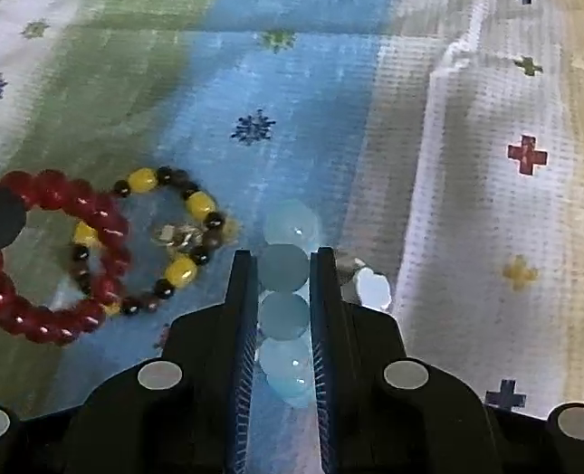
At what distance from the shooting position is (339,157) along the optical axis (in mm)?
271

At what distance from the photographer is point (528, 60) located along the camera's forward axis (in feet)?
0.894

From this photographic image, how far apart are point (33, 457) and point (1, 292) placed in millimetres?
90

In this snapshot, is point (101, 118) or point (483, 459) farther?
point (101, 118)

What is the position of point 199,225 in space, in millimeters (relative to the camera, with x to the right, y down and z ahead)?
(-45, -5, 270)

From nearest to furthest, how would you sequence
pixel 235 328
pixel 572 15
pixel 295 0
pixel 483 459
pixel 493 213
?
pixel 483 459, pixel 235 328, pixel 493 213, pixel 572 15, pixel 295 0

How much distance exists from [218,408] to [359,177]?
19.8 centimetres

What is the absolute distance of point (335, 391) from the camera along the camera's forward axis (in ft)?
0.272

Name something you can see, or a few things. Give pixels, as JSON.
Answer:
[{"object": "light blue bead bracelet", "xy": [283, 316]}]

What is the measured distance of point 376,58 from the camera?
11.42 inches

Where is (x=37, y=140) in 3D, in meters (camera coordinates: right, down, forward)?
(-0.152, -0.053, 0.305)

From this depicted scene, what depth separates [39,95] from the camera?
321 millimetres

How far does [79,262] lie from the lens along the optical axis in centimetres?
26.6

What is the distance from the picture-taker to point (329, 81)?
0.951ft

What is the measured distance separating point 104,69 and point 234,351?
0.284 m

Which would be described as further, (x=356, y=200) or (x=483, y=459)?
(x=356, y=200)

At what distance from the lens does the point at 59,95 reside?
31.9cm

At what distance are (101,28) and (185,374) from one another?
0.321m
